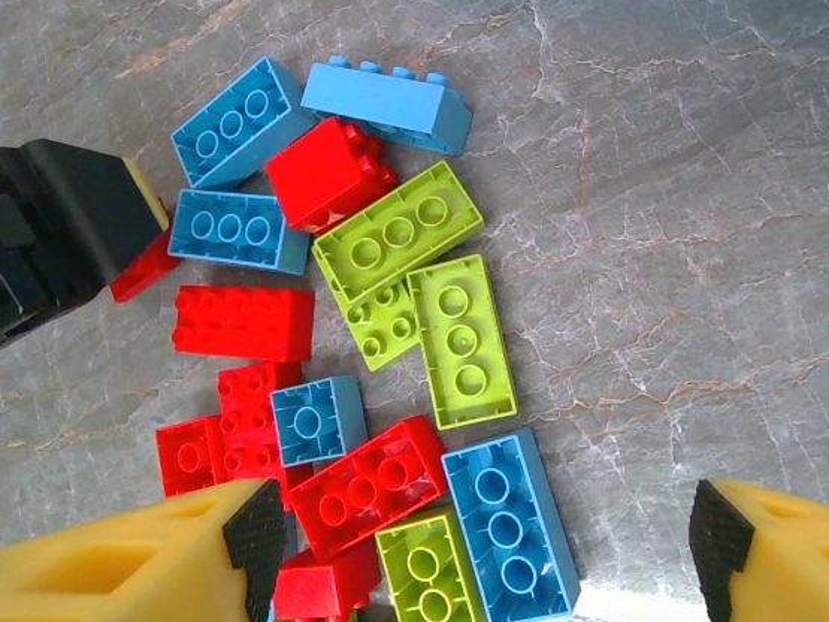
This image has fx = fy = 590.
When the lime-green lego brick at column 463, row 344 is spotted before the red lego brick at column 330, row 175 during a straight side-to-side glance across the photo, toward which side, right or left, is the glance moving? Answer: left
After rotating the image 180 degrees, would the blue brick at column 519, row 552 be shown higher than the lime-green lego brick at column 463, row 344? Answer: yes
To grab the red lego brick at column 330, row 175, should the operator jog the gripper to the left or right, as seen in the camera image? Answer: left
